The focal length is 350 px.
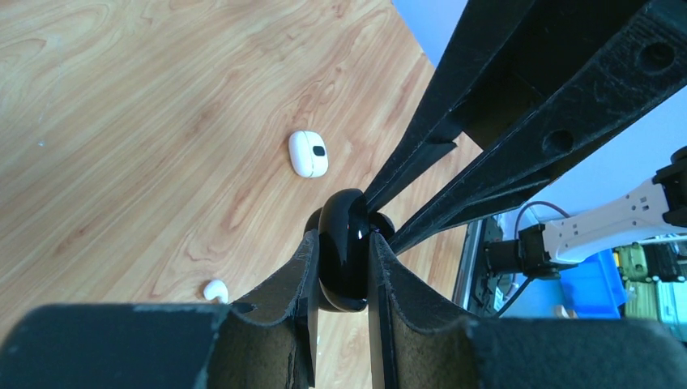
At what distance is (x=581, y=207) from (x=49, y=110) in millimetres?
1023

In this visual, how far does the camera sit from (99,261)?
0.822ft

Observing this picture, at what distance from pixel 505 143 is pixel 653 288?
4.490 meters

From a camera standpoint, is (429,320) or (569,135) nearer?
(429,320)

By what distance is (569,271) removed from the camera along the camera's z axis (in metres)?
0.926

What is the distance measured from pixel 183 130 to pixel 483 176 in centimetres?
27.9

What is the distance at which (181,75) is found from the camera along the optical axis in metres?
0.328

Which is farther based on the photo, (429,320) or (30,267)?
(30,267)

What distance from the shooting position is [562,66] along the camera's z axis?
4.90 inches

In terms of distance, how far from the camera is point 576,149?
113 millimetres

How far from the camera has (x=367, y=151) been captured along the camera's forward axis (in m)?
0.498

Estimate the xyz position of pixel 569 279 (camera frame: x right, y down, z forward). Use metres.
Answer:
(0.588, 0.217, 0.928)

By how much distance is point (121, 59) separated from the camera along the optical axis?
0.960 feet

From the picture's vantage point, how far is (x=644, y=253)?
3.681m

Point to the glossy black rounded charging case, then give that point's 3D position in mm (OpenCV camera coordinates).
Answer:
[344,259], at (-2, 24, 137)

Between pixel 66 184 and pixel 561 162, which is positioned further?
pixel 66 184

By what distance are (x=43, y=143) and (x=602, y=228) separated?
23.72 inches

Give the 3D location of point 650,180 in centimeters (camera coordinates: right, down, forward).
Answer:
(35.2, -2.1, 40.5)
